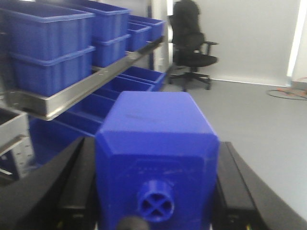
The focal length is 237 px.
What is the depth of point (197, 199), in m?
0.083
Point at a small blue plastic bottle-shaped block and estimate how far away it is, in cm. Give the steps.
Pixel: (156, 126)
Endpoints: (95, 160), (217, 160)
Size in the image = 217 − 95 = 122 px
True size ≈ 4.3 cm
Depth = focal length × true size / size in the image = 237 × 4.3 / 122 = 8.4 cm
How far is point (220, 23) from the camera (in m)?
3.921
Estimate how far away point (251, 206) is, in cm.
7.2
